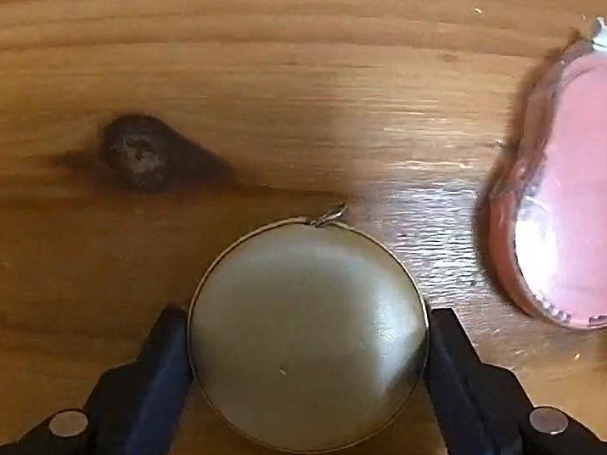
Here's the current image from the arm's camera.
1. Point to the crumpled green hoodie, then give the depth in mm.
This image doesn't seem to have a crumpled green hoodie in it.
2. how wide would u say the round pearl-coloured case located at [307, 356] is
approx. 50 millimetres
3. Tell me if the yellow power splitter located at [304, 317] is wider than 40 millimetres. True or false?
This photo doesn't show any yellow power splitter.
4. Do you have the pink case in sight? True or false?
true
